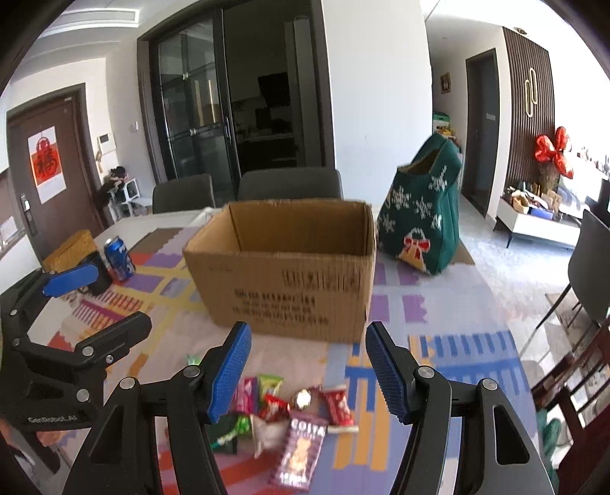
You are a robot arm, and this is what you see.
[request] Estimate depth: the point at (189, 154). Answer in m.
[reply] roughly 1.56 m
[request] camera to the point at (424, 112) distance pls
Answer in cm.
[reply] roughly 100 cm
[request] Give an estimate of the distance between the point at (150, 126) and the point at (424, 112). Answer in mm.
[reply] roughly 1984 mm
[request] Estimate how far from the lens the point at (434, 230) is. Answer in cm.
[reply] roughly 35 cm
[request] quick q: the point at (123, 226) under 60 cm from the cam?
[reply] no
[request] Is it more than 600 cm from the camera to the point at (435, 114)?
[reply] no
